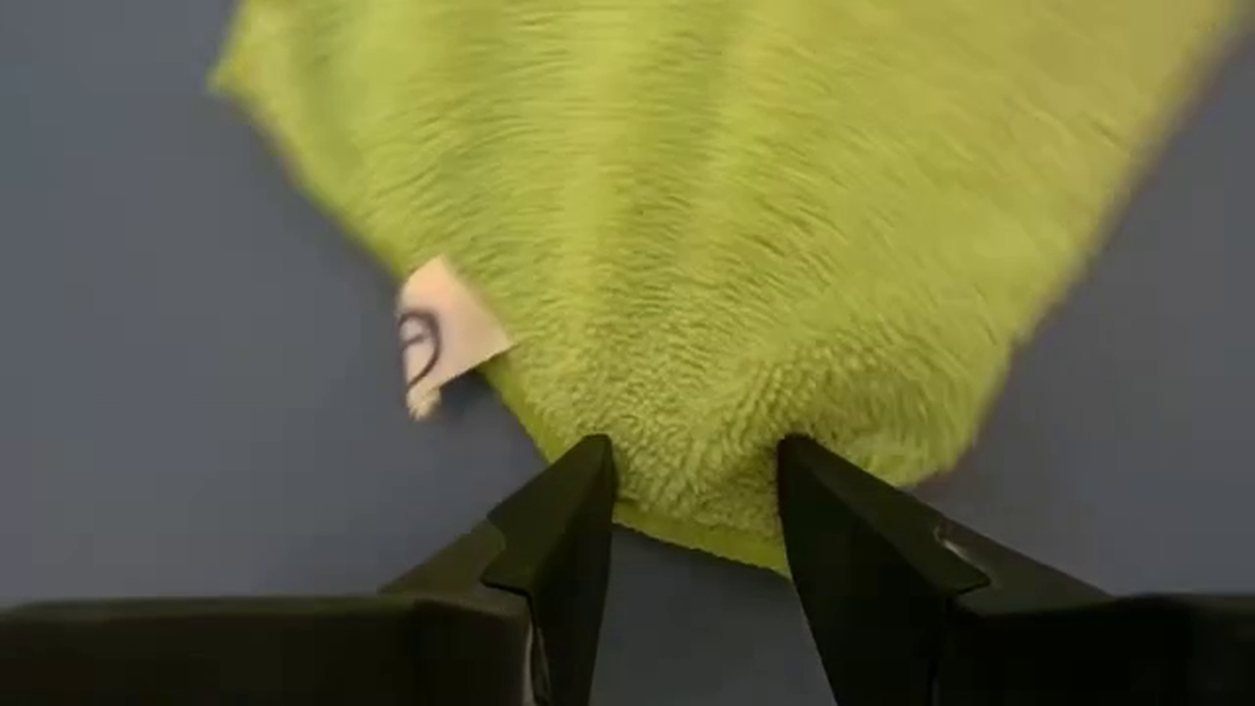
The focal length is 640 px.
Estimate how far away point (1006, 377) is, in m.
0.12
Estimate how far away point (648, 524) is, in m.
0.11
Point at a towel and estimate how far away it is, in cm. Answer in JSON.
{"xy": [765, 199], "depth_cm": 11.0}
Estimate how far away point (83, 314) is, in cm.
12.0
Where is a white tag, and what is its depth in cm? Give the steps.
Position in the image: (455, 336)
Opposite edges: (398, 297), (460, 373)
Size in pixels = √((460 − 398)² + (373 − 297)²) = 98 px
Actual size ≈ 1.8 cm
Depth = focal length × actual size / size in pixels = 640 × 1.8 / 98 = 11.8 cm
